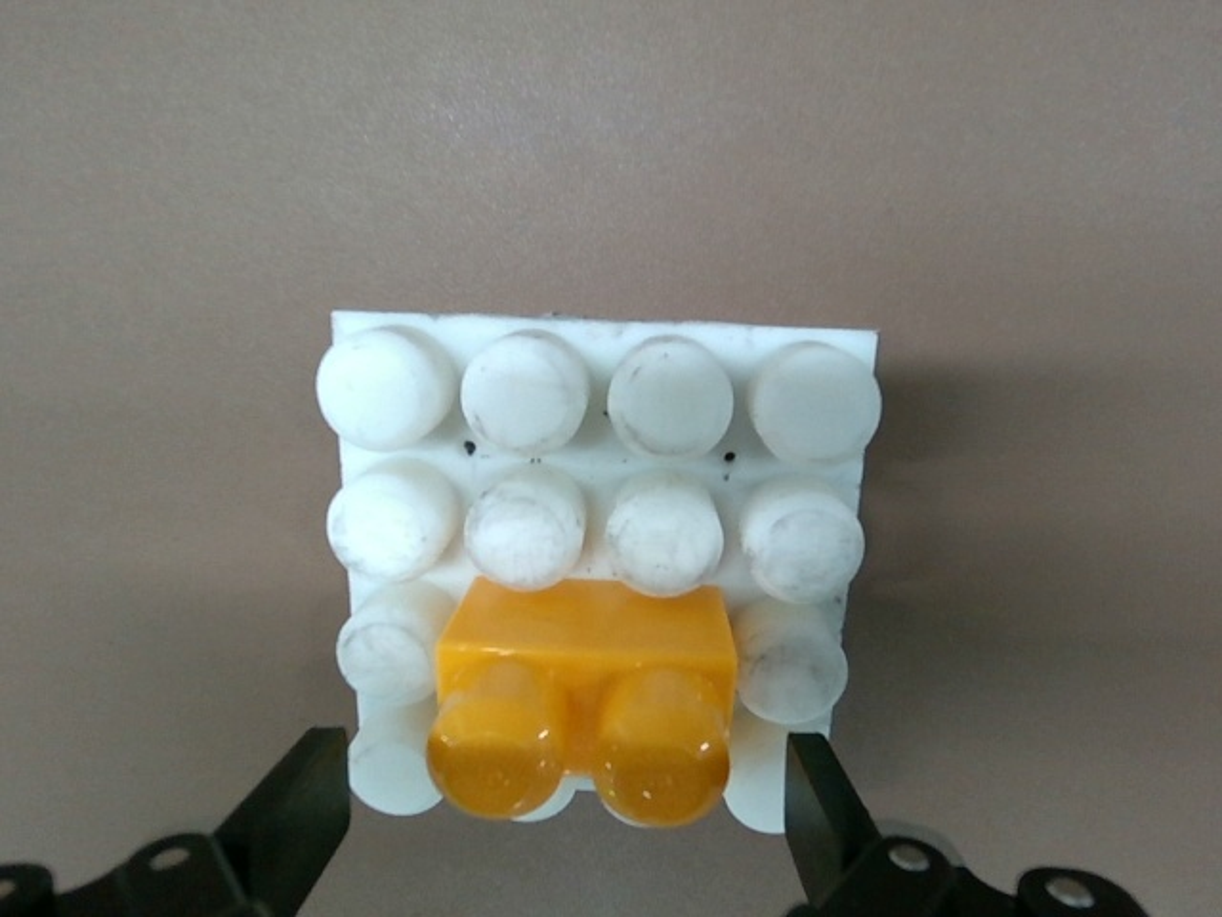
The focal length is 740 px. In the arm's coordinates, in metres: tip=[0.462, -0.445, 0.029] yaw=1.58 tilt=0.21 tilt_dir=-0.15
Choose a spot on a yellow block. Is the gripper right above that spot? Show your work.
Yellow block: at (585, 698)
Going straight down, the gripper lands at: (570, 746)
Offset right in the image ≈ 0.004 m
Offset up in the image ≈ 0.015 m
Image right, in the arm's axes = (cos(yaw), sin(yaw)) = (cos(1.58), sin(1.58)) = (-0.009, 1.000)
Image up, in the arm's axes = (-sin(yaw), cos(yaw)) = (-1.000, -0.009)
Move = offset right × image right + offset up × image up = 0.004 × (-0.009, 1.000) + 0.015 × (-1.000, -0.009) = (-0.015, 0.004) m
Goal = tip + move = (0.462, -0.445) + (-0.015, 0.004) = (0.447, -0.441) m
Length of the move = √((-0.015)² + 0.004²) = 0.016 m
Lined up (within 0.02 m)? 0.016 < 0.02, so yes
